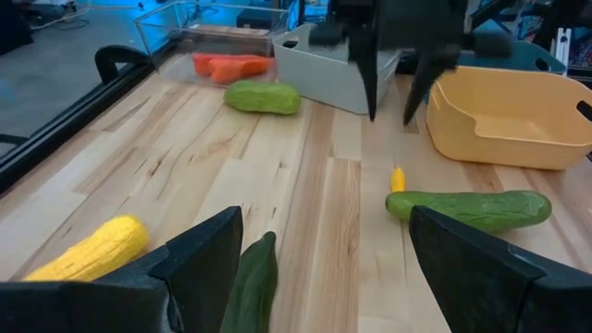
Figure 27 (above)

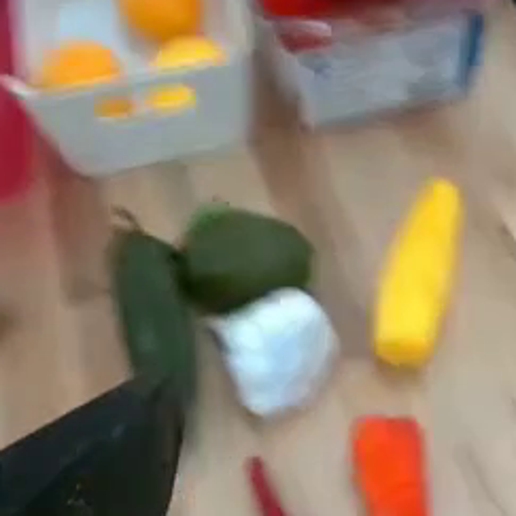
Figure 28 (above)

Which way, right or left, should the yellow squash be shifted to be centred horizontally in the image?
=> left
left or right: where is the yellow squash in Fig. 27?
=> left
